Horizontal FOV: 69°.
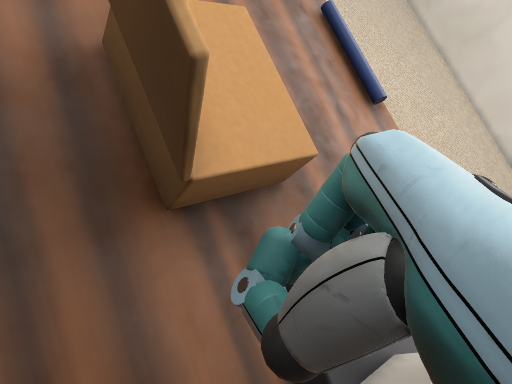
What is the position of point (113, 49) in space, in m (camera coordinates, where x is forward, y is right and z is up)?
(0.242, -0.092, 0.092)

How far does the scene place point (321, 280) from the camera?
10.1 cm

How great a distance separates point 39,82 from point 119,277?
127 mm

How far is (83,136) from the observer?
0.222 meters

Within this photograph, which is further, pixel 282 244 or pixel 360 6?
pixel 360 6

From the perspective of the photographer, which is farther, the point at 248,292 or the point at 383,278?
the point at 248,292

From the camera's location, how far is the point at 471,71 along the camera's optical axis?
242.4cm

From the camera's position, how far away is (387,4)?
2451 mm

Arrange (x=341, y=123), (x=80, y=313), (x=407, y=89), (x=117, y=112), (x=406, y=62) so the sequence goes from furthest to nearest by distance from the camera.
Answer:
(x=406, y=62) → (x=407, y=89) → (x=341, y=123) → (x=117, y=112) → (x=80, y=313)

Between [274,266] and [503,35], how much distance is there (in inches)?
108.47

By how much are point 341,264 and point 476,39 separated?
2.832 meters

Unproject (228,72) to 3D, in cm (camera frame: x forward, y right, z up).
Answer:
(24.2, -1.8, 7.8)

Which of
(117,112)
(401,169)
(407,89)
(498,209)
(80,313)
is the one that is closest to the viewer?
(498,209)

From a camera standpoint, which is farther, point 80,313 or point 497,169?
point 497,169

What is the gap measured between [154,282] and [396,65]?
226.2cm

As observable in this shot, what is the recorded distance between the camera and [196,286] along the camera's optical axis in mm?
219

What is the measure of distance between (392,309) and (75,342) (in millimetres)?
153

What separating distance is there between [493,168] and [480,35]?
0.854m

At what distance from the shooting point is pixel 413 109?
2.028 meters

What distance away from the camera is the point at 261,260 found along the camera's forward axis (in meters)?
0.151

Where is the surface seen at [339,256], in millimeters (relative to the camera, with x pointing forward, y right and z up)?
(101, 23, -18)

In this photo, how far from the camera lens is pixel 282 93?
0.261 meters

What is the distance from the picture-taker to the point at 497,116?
7.745 ft
